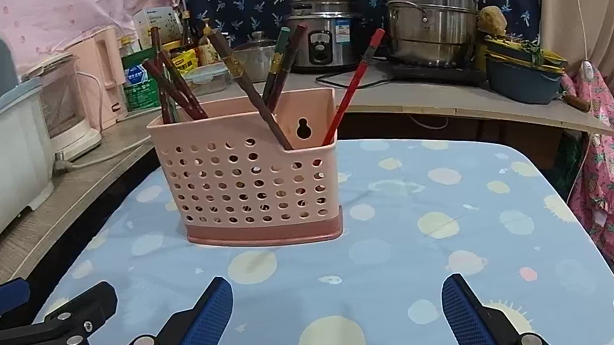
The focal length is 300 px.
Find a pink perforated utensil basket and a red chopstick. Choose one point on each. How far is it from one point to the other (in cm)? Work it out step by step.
Pink perforated utensil basket: pixel (239, 189), depth ~ 28.3 cm
Red chopstick: pixel (380, 32), depth ~ 25.8 cm
Difference across the image ~ 20.3 cm
Depth difference = 28.3 - 25.8 = 2.5 cm
Distance = sqrt(difference across the image**2 + depth difference**2) = sqrt(20.3**2 + 2.5**2) = 20.5 cm
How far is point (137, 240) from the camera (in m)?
0.330
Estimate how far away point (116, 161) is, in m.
0.396
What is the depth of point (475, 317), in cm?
8.4
